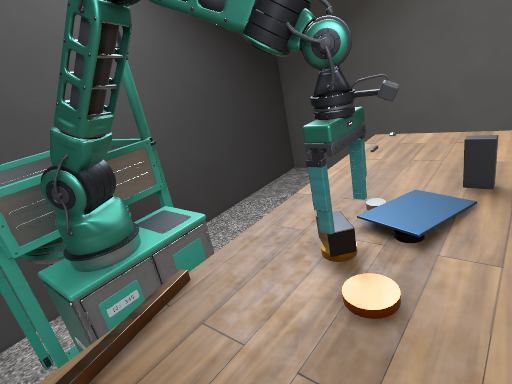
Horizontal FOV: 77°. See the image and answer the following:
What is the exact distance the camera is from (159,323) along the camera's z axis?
53.8 centimetres

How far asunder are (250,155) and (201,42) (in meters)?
1.081

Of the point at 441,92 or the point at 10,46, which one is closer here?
the point at 10,46

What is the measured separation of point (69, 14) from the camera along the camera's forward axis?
0.572 metres

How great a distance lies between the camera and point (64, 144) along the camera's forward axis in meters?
0.672

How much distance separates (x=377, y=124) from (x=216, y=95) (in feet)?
4.854

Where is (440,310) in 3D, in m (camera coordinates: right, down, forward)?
(0.256, 0.165, 0.449)

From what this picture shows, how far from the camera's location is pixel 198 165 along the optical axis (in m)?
2.666

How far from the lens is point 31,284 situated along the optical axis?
1.822m

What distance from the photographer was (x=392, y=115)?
2.851m

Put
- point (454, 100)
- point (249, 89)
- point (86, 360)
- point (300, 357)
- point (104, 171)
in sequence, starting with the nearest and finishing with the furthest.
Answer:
point (300, 357) → point (86, 360) → point (104, 171) → point (454, 100) → point (249, 89)

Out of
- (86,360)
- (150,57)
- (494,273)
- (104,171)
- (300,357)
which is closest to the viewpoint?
(300,357)

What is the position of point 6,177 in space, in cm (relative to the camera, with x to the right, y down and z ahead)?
(-86.8, -5.0, 112.4)

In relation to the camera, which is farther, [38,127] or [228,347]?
[38,127]

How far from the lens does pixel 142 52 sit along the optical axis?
87.06 inches

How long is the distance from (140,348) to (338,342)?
29.6cm

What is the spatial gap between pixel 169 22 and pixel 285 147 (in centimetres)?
172.6

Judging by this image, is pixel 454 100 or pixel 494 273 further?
pixel 454 100

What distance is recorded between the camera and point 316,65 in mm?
472

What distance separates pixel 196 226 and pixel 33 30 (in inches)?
63.57

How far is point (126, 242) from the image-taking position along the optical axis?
30.55 inches

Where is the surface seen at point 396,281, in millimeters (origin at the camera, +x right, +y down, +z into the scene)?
(226, 144, 520)

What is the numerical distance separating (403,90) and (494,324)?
2.689 meters
